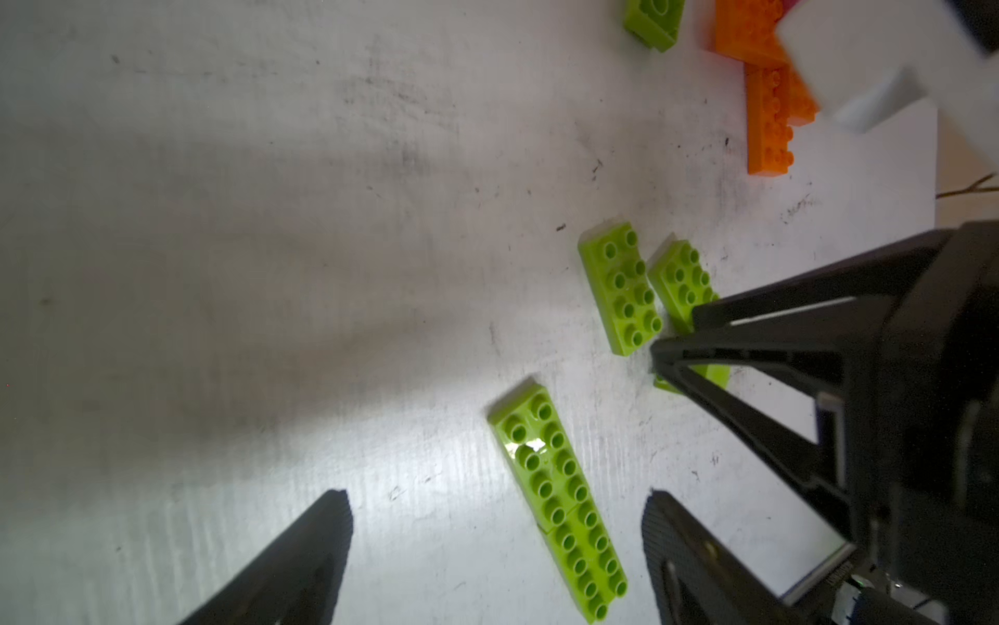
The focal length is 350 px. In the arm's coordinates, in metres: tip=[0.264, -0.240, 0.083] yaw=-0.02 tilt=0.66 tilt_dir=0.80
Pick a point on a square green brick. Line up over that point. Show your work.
Square green brick: at (657, 22)
Where the gripper would land: (425, 433)
Offset right in the image: about 0.123 m
Offset up in the image: about 0.198 m
Image right, in the arm's axes = (cos(yaw), sin(yaw)) = (cos(-0.02), sin(-0.02)) = (1.000, -0.020)
Image up, in the arm's axes = (-sin(yaw), cos(yaw)) = (0.020, 1.000)
Move = offset right * image right + offset up * image up = 0.123 * (1.000, -0.020) + 0.198 * (0.020, 1.000) = (0.127, 0.196) m
New position = tip + move = (0.264, -0.240) + (0.127, 0.196) = (0.391, -0.044) m
Length of the move = sqrt(0.127^2 + 0.196^2) = 0.234 m
Lined up before moving (within 0.02 m)? 0.234 >= 0.02, so no
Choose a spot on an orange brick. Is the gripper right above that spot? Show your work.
Orange brick: at (768, 131)
Where the gripper would land: (425, 433)
Offset right in the image: about 0.229 m
Offset up in the image: about 0.164 m
Image right, in the arm's axes = (cos(yaw), sin(yaw)) = (cos(-0.02), sin(-0.02)) = (1.000, -0.020)
Image up, in the arm's axes = (-sin(yaw), cos(yaw)) = (0.020, 1.000)
Move = offset right * image right + offset up * image up = 0.229 * (1.000, -0.020) + 0.164 * (0.020, 1.000) = (0.232, 0.159) m
New position = tip + move = (0.264, -0.240) + (0.232, 0.159) = (0.496, -0.081) m
Length of the move = sqrt(0.232^2 + 0.159^2) = 0.281 m
Lined up (within 0.02 m)? 0.281 >= 0.02, so no
